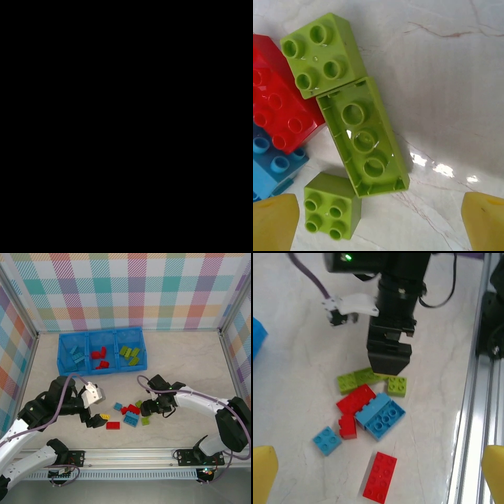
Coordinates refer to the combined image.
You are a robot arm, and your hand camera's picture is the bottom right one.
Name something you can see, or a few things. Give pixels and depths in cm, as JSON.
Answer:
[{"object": "lone red brick", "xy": [380, 475], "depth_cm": 29.2}, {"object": "small blue brick", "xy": [327, 440], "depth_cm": 31.6}, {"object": "metal rail", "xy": [485, 410], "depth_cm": 36.3}]

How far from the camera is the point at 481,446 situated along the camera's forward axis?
0.33 meters

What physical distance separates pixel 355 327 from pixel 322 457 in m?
0.27

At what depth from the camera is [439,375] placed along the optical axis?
0.40 meters

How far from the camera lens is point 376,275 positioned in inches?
9.41

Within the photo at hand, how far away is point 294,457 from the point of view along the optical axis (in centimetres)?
32.1

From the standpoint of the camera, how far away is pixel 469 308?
1.609ft

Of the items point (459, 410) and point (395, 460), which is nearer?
point (395, 460)

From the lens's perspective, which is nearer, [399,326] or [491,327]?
[399,326]

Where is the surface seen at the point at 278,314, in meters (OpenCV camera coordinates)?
(-0.234, -0.150, 0.476)

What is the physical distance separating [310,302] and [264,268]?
0.20 meters

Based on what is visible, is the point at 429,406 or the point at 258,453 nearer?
the point at 258,453

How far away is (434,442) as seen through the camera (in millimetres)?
334

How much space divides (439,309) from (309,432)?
39.3 centimetres

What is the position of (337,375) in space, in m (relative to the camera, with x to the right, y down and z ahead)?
(-0.079, -0.007, 0.396)

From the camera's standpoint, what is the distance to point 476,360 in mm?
417

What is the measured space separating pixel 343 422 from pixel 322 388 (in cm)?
9.5

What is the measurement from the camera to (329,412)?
35.8 centimetres
